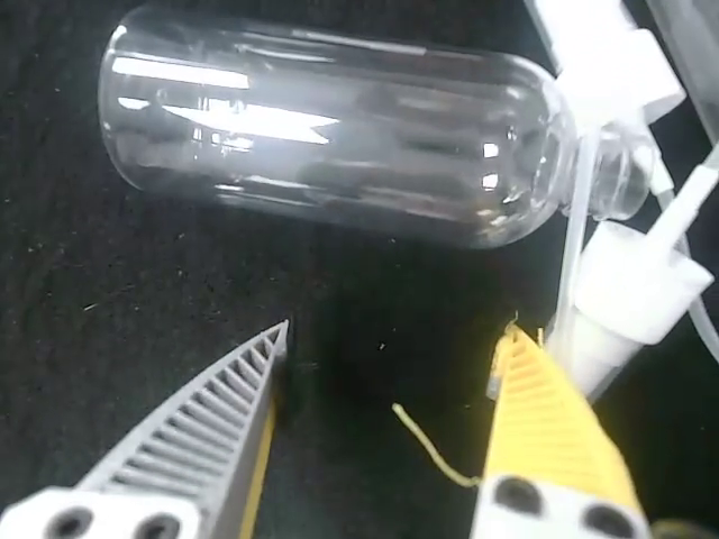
**From where this photo was taken, how far away is the spot at (613, 191), in cm?**
About 10.8 centimeters from the camera.

**Length of the straight line joining the spot at (695, 376) and the black table at (136, 292), in cm?**
Roughly 14.8 centimeters.

**Of the spot at (307, 253) and the spot at (628, 235), is the latter farther from the camera? Yes or no?**
no

**Find the depth of the black table at (136, 292). Answer in cm.**
About 14.8 centimeters.

**Is it the case that the spot at (167, 279) lies farther from the camera than the spot at (695, 376)? Yes or no?**
yes

**Guess how far the spot at (551, 307) is from the lens. Answer in cm.**
12.9 centimeters.

**Please tell me the depth of the spot at (589, 468) as seen from the camera. Answer in cm.**
The camera is 7.8 centimeters from the spot at (589, 468).

